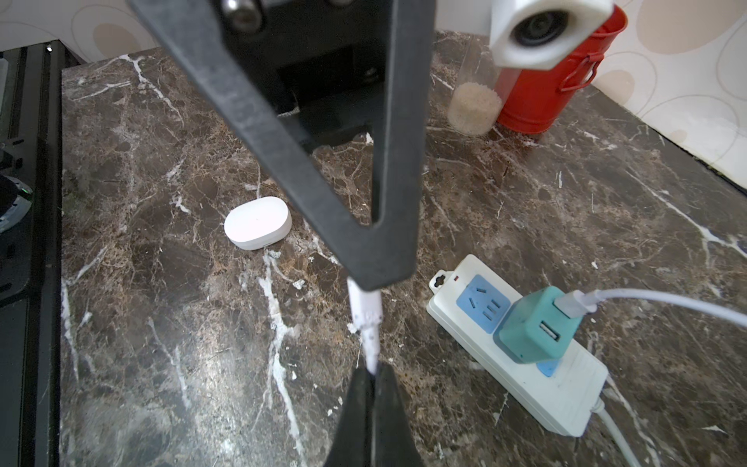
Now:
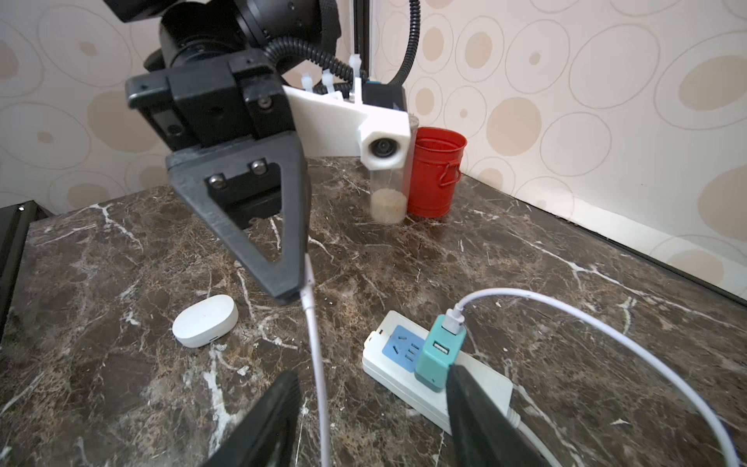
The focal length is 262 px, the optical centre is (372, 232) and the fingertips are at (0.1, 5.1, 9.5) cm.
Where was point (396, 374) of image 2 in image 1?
[469, 330]
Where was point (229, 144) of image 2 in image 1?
out of view
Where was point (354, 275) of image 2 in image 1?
[422, 196]
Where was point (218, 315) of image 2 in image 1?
[272, 222]
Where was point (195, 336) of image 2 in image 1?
[250, 241]
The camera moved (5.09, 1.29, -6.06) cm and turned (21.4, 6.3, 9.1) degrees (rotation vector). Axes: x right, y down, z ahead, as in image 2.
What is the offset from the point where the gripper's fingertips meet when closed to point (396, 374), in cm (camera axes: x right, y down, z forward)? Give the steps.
Match in image 1: (469, 330)
Lens distortion: small
Without the rotation = (469, 330) rotated by (-21.4, -6.3, -9.1) degrees = (481, 439)
Shift in x = 481 − 396 = 85 px
Pixels from centre = 481 − 372 = 109 px
Depth = (focal length × move right − pixels from centre × move ahead) / shift = (262 × 5.09 − 109 × (-6.06)) / 85 = (1333.58 − (-660.54)) / 85 = 1994.12 / 85 = 23.5 cm
Right of the camera ≈ 2.2 cm
Down from the camera ≈ 12.0 cm
Offset = (right, down, depth) − fingertips = (2.2, 12.0, 23.5) − (0.1, 5.1, 9.5) = (2.1, 6.9, 14.0) cm
Is that point where the fingertips would close? no
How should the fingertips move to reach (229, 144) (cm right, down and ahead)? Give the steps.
Match in image 1: out of view, so can't triangulate
Estimated depth ≈ 13.7 cm
Right of the camera ≈ -7.5 cm
Down from the camera ≈ -4.3 cm
Offset = (right, down, depth) − fingertips = (-7.5, -4.3, 13.7) − (0.1, 5.1, 9.5) = (-7.6, -9.4, 4.2) cm
Is that point where the fingertips would close? no
